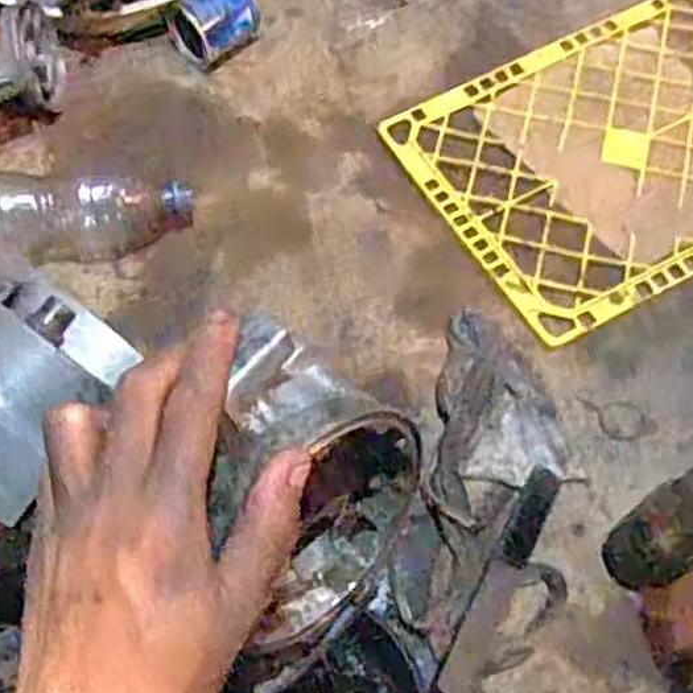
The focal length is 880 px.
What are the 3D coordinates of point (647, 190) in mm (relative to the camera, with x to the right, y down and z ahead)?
(314, -159, 972)

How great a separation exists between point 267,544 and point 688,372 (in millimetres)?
705

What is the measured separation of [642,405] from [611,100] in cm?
35.9

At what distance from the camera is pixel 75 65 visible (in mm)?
1029

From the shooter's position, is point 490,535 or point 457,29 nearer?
point 490,535

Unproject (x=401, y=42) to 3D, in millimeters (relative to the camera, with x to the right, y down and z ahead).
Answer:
(61, -344, 1070)

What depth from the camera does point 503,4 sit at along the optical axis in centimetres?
111.7

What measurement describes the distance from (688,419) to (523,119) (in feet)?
1.221

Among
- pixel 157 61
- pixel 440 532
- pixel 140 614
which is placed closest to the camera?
pixel 140 614

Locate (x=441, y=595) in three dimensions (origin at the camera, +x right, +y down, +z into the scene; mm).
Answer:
(81, 212, 728)

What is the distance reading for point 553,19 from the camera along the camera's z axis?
1098 mm

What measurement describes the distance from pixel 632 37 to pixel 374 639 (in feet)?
2.440

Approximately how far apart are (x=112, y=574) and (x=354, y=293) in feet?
2.162

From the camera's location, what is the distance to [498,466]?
798 millimetres

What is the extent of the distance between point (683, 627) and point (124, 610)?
0.614m

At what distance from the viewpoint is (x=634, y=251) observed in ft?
3.049

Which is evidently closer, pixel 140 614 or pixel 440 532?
pixel 140 614

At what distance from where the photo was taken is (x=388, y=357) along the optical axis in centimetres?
86.4

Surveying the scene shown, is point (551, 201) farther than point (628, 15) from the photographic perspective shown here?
No

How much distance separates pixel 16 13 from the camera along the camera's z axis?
3.238ft

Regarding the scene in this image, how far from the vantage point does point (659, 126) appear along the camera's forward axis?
39.71 inches

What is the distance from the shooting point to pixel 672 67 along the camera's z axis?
1.047 metres

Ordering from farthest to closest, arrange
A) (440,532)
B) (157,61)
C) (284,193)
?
(157,61) > (284,193) > (440,532)
